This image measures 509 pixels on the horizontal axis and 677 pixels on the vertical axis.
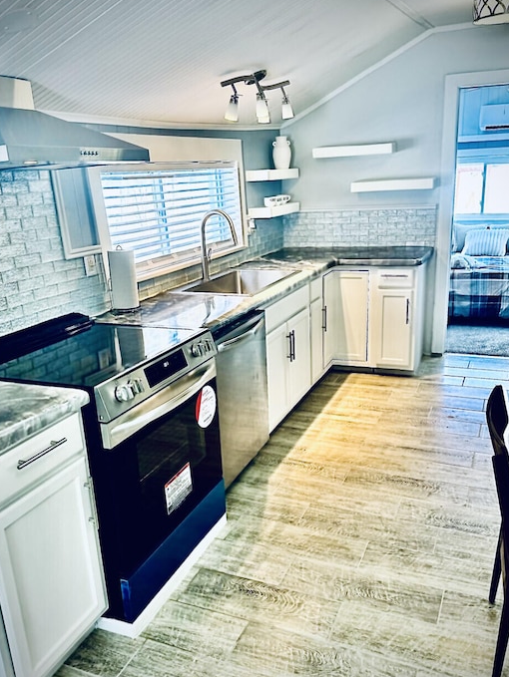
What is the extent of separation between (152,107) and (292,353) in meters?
1.60

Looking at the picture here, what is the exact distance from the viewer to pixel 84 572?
188 cm

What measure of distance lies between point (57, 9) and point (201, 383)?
1383 mm

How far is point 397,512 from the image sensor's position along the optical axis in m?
2.68

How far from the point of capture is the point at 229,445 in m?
2.81

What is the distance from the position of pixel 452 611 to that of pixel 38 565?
1434mm

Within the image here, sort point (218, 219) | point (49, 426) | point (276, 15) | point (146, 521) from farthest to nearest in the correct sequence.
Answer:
1. point (218, 219)
2. point (276, 15)
3. point (146, 521)
4. point (49, 426)

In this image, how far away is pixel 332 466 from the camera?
10.3 ft

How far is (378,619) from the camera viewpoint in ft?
6.71

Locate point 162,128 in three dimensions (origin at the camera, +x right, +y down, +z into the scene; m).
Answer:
(-0.53, -1.21, 3.37)

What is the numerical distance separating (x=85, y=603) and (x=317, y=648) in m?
0.80

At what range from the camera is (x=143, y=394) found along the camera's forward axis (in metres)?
1.97

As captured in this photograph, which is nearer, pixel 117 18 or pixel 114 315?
pixel 117 18

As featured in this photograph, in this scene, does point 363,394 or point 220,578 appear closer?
point 220,578

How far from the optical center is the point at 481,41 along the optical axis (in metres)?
4.12

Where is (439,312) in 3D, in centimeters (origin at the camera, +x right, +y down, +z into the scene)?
(150, -21, 470)

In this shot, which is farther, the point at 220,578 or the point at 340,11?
the point at 340,11

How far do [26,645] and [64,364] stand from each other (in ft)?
2.97

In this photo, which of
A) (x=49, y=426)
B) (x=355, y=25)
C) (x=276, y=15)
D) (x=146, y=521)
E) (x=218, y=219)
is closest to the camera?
(x=49, y=426)

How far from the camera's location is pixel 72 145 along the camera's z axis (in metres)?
1.96

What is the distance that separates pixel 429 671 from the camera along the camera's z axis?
5.96 ft

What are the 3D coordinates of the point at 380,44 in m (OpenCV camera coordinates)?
(0.86, -1.99, 3.98)

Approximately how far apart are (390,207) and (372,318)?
3.18ft
